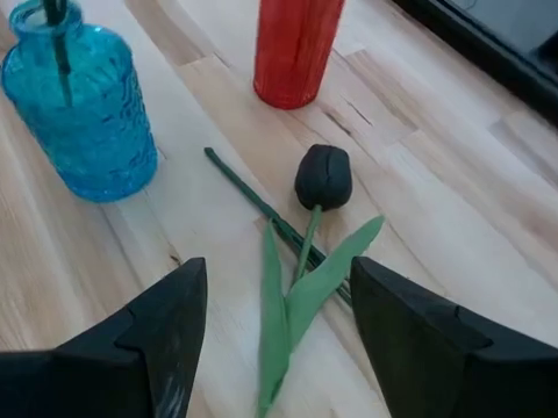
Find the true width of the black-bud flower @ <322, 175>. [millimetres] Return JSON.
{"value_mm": 33}

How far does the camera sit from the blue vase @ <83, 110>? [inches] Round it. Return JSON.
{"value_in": 7}

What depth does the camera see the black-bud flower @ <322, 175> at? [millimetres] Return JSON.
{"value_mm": 222}

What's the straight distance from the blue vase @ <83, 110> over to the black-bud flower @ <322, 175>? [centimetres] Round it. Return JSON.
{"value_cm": 13}

